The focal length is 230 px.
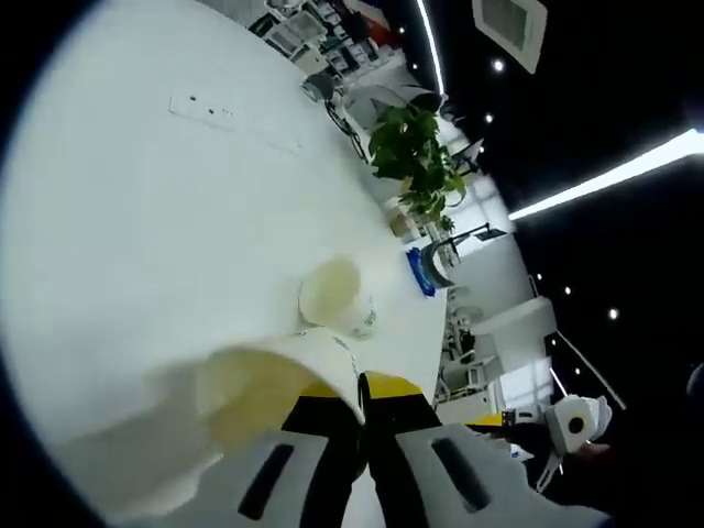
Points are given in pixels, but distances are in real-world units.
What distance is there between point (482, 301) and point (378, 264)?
4.961 meters

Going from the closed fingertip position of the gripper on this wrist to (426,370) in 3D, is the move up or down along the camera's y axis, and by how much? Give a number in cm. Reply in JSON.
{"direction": "down", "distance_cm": 20.0}

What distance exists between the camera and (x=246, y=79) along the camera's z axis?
1.004ft

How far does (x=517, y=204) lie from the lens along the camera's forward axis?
13.879 feet

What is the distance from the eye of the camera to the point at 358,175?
0.672 meters

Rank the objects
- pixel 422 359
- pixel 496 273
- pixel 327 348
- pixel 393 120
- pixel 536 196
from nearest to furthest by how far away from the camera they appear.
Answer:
pixel 327 348 < pixel 422 359 < pixel 393 120 < pixel 536 196 < pixel 496 273

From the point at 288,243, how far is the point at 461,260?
16.884 ft

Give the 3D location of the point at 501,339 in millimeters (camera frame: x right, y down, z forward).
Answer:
(3124, 1655, 4201)

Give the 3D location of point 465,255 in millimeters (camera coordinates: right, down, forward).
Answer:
(2408, -172, 4811)

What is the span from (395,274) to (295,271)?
0.359 meters

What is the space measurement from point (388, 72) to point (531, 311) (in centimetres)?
687.4

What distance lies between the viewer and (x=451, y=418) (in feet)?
7.056

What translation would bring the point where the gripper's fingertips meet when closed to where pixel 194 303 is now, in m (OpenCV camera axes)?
(-0.116, -0.022, 0.013)

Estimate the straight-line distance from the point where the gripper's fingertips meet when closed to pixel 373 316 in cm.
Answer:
12.2

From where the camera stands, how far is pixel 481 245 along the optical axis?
4731 millimetres

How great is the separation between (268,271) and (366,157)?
79.9 centimetres

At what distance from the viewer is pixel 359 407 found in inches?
2.89

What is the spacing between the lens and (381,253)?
54.4 centimetres

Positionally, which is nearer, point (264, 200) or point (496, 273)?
point (264, 200)

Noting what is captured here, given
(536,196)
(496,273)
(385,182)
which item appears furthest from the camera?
(496,273)

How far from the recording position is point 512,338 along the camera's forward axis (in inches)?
161.65

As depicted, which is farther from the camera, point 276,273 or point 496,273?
point 496,273

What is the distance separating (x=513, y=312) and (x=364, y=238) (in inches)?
199.54

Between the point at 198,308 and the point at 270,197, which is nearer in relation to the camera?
the point at 198,308

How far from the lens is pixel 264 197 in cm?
25.5

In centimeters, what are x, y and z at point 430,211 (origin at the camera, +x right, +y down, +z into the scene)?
(22.7, -16.1, 69.1)

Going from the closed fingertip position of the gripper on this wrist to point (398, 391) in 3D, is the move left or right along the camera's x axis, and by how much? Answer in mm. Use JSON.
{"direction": "right", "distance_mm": 19}
